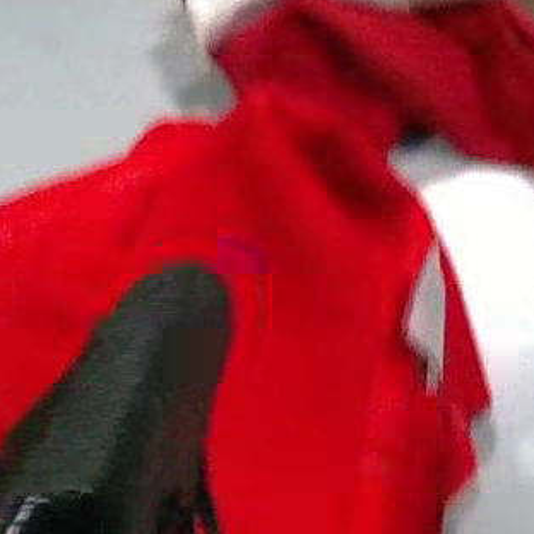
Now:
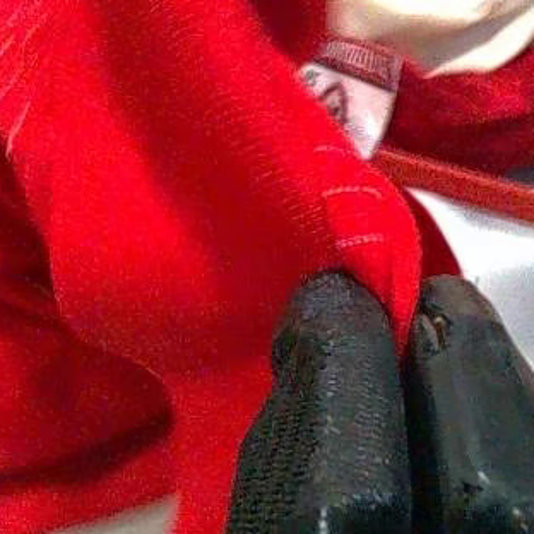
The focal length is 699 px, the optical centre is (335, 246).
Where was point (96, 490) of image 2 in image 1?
hidden
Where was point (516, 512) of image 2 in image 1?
on the gripper
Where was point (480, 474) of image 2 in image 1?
on the gripper
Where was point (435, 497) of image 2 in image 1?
on the gripper
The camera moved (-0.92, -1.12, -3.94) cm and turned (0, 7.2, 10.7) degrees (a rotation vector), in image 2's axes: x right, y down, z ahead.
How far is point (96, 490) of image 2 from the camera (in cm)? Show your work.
In image 1: hidden, so can't triangulate
Depth ≈ 21.8 cm
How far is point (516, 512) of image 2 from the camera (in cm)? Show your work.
In image 1: it moves with the camera, so can't triangulate
Depth ≈ 5.6 cm
